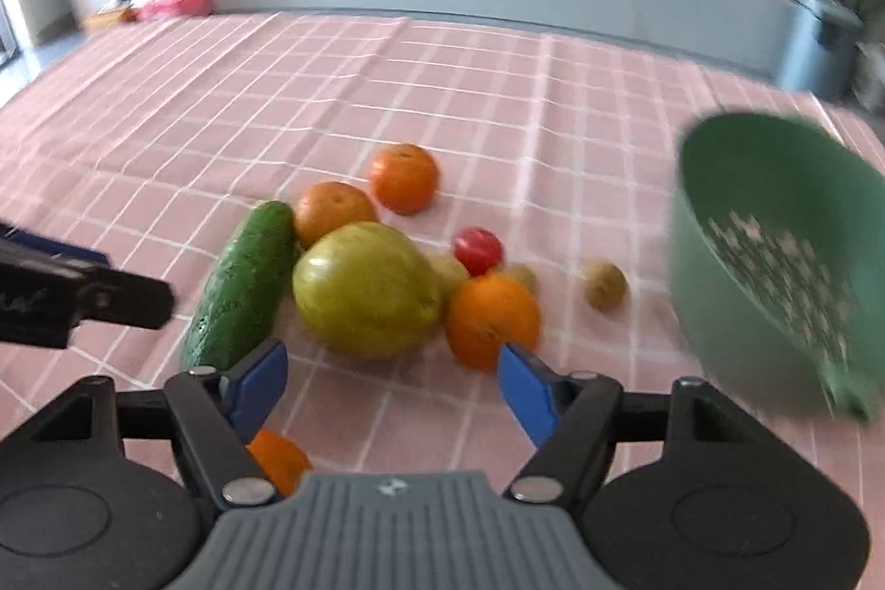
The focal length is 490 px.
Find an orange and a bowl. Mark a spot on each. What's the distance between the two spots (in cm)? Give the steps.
Orange: pixel (491, 322), depth ≈ 19.9 cm
Bowl: pixel (796, 263), depth ≈ 24.1 cm
Offset in the image plane ≈ 22.3 cm
Depth offset = 24.1 − 19.9 = 4.2 cm
Straight-line distance = √(offset in the image plane² + depth offset²) = √(22.3² + 4.2²) = 22.7 cm
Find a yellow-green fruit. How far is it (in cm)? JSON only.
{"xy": [367, 290], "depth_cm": 19.4}
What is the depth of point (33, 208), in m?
0.330
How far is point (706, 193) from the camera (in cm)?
25.2
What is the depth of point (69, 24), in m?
2.149
